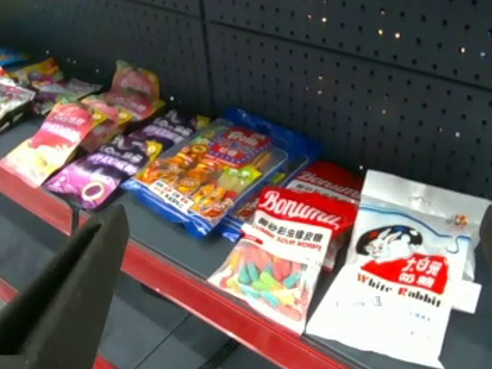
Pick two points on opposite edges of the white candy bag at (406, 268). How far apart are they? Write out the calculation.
Actual size ≈ 14.1 cm
Opposite edges: (349, 251), (477, 291)
Size in pixels = √((477 − 349)² + (291 − 251)²) = 134 px
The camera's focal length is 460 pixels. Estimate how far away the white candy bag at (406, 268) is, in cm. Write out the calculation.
Distance from the camera = focal length × actual size ÷ size in pixels = 460 × 14.1 ÷ 134 = 48.4 cm
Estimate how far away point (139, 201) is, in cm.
63.8
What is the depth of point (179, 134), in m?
0.729
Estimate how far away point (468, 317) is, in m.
0.498
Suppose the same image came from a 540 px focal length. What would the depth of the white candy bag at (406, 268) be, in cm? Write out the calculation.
Distance from the camera = focal length × actual size ÷ size in pixels = 540 × 14.1 ÷ 134 = 56.8 cm
